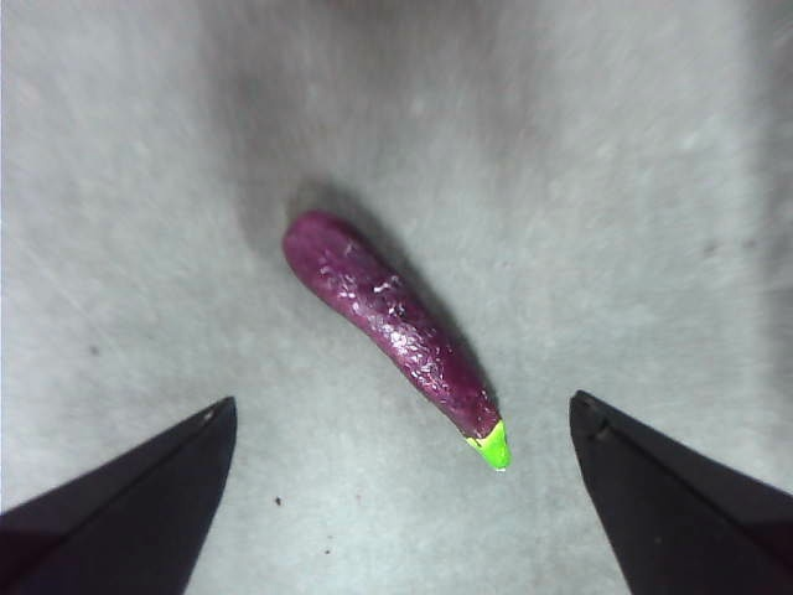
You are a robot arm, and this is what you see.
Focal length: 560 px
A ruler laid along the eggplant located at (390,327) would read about 6.0 in.
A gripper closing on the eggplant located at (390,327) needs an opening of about 1.2 in.
